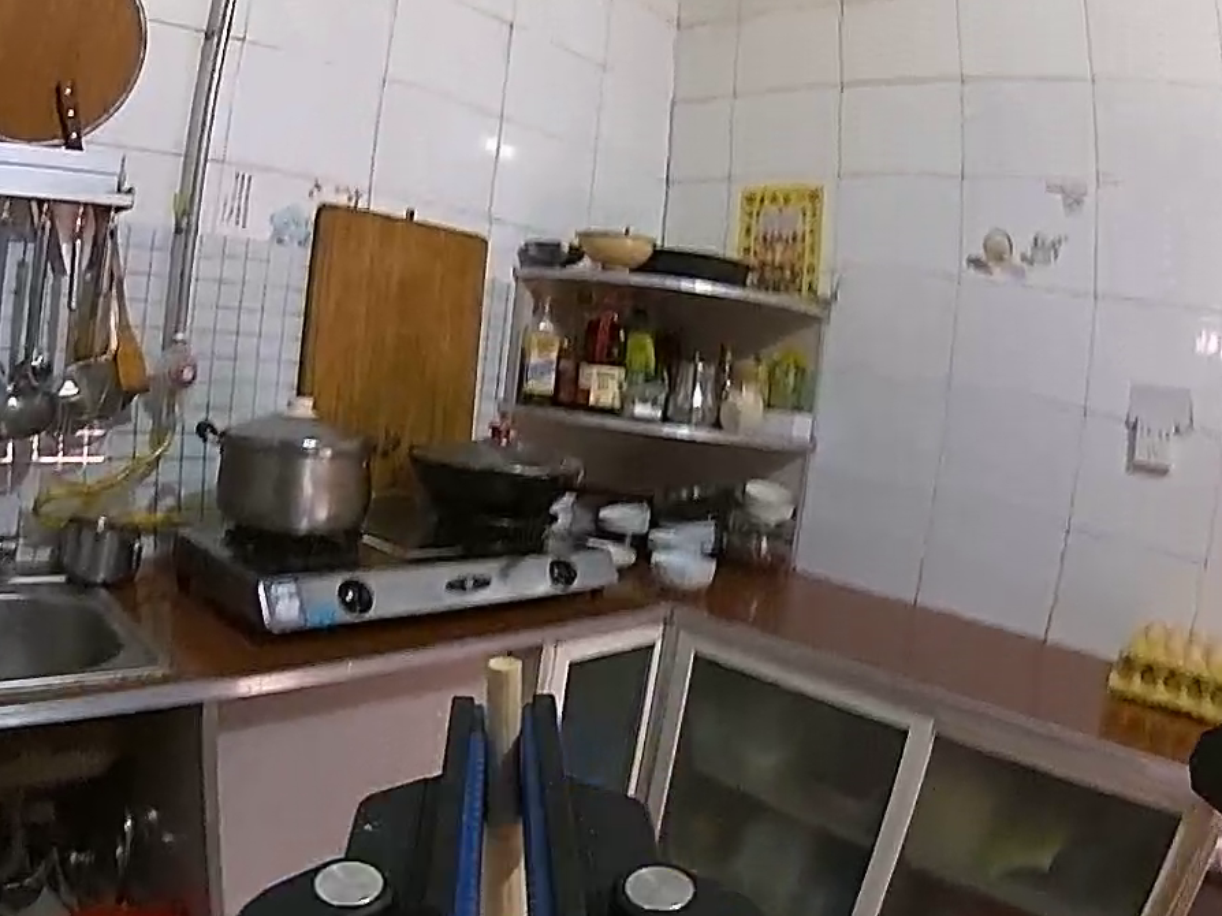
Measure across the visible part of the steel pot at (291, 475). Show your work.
Physical size ≈ 24.2 cm
Opposite edges: (216, 491), (369, 453)
Apparent size = √((369 - 216)² + (491 - 453)²) = 158 px
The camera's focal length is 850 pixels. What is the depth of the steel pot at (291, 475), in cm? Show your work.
Distance from the camera = focal length × physical size / apparent size = 850 × 24.2 / 158 = 130.2 cm
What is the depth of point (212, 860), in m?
1.029
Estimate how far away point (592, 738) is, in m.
1.502
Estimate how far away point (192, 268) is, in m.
1.394
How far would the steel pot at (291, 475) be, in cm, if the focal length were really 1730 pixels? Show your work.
Distance from the camera = focal length × physical size / apparent size = 1730 × 24.2 / 158 = 265.0 cm
